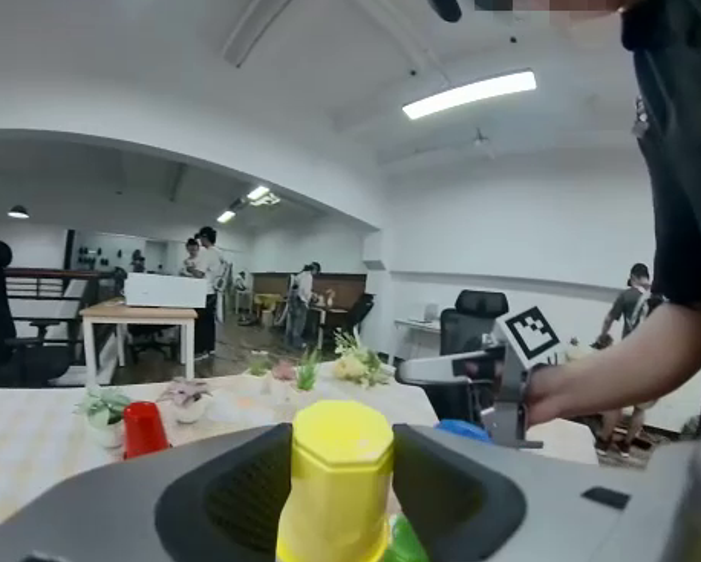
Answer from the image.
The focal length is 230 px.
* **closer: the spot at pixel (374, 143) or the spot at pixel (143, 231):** the spot at pixel (374, 143)
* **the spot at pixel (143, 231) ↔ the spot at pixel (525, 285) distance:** 775cm
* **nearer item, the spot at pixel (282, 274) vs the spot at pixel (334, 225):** the spot at pixel (334, 225)
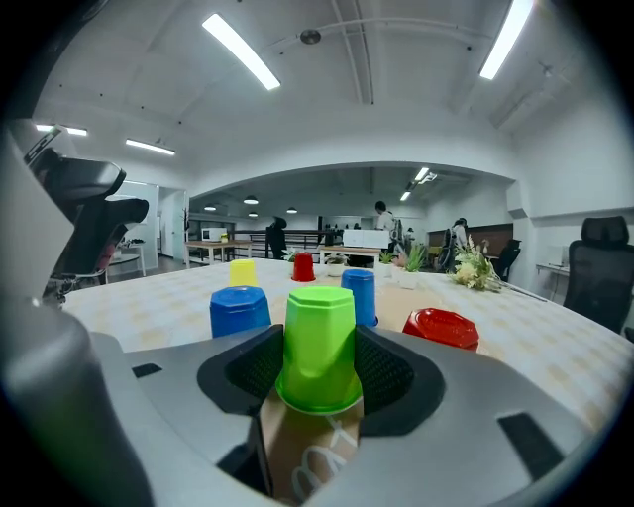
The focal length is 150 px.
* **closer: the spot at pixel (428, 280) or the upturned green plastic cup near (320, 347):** the upturned green plastic cup near (320, 347)
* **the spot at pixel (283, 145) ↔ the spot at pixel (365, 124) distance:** 164cm
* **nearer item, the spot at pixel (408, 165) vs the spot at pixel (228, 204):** the spot at pixel (408, 165)
